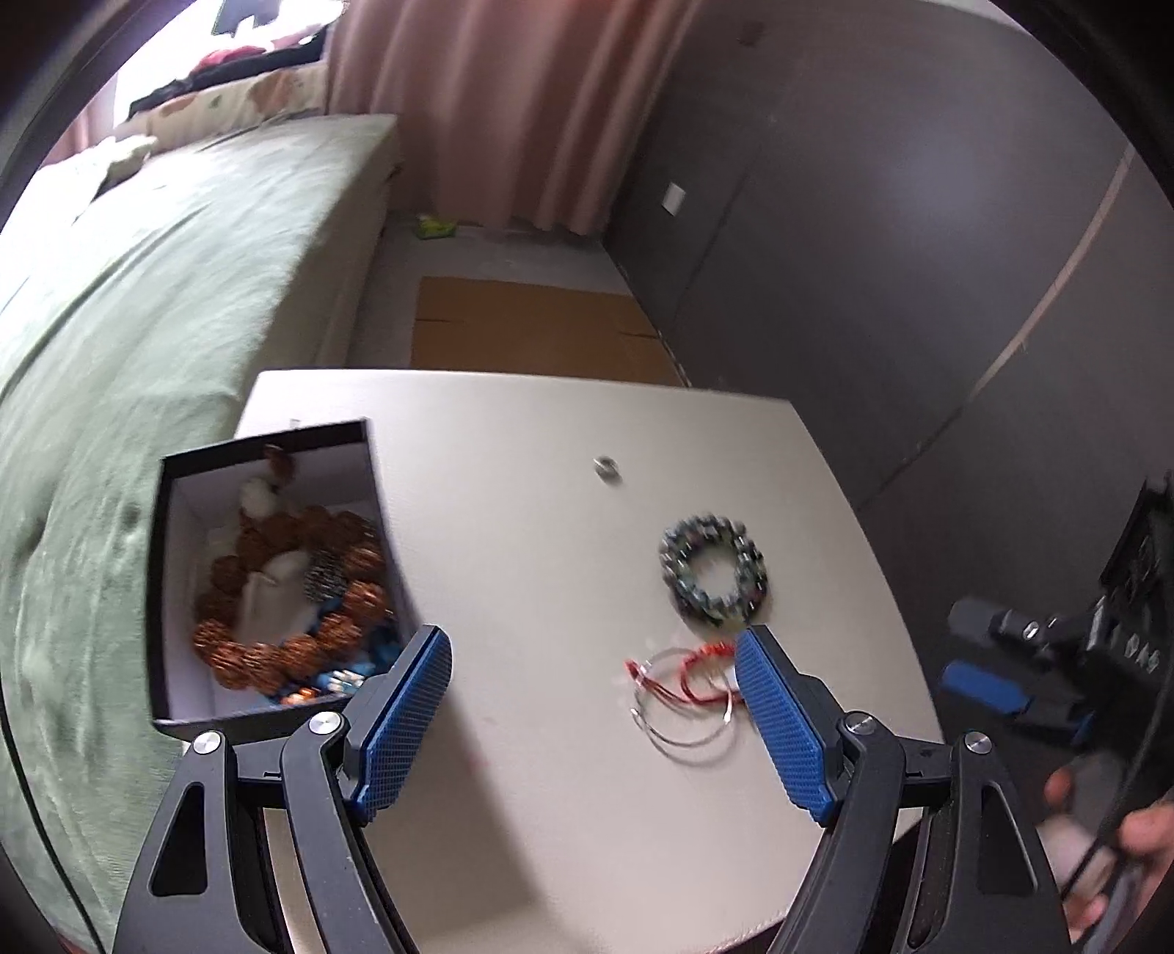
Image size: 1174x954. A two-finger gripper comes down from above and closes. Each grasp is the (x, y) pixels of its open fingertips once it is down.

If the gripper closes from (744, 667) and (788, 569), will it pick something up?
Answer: No

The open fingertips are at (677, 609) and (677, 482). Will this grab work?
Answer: No

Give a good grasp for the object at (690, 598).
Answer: [[710, 506], [714, 638]]

